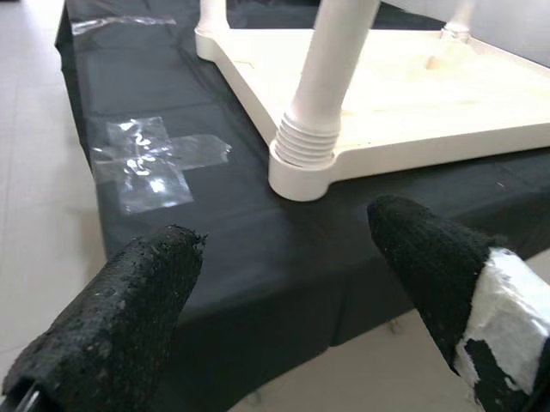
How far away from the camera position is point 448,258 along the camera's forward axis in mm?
70

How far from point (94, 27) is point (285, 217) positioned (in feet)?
1.700

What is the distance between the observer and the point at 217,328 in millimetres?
212

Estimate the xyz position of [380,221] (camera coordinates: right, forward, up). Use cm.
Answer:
(2.8, 9.7, -0.4)

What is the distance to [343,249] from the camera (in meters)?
0.263

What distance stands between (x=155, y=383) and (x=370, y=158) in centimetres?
26.4

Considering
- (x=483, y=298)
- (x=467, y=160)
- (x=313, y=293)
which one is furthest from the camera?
(x=467, y=160)

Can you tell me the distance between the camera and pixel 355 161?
0.973 ft

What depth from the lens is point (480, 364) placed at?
0.208 ft

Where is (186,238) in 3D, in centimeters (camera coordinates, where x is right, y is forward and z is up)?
(-2.5, 9.3, -0.8)

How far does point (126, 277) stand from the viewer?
0.067 meters

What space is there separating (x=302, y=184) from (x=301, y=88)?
7.4cm

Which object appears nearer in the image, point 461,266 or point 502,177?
point 461,266

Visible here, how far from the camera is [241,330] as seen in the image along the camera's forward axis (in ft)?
0.731

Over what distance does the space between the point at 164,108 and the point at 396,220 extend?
0.358 m

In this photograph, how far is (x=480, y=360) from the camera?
0.064m

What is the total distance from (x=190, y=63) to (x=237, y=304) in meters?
0.388

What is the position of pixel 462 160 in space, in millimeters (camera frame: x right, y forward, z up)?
(189, 358, 48)

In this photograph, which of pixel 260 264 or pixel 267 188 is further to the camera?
pixel 267 188

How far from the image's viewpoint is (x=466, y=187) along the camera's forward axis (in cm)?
32.8

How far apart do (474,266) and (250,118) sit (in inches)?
13.37

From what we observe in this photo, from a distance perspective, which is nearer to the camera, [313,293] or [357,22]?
[357,22]

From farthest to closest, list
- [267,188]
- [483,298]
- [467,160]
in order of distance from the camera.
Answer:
[467,160], [267,188], [483,298]
